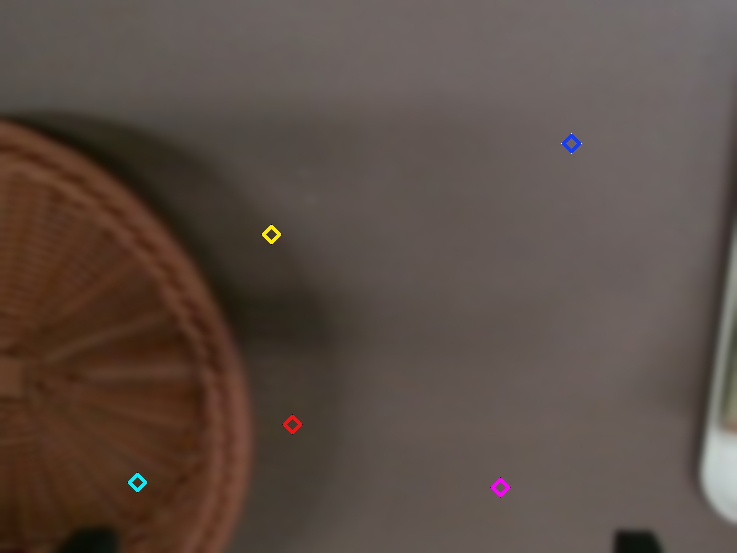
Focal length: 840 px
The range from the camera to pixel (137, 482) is 480 mm.
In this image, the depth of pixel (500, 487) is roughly 456 mm.
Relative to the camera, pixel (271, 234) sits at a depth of 436 mm.
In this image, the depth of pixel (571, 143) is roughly 396 mm.
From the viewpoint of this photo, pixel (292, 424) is 466 mm away.
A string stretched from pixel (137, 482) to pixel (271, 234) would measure 164 mm.
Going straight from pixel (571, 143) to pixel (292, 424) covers 213 mm.
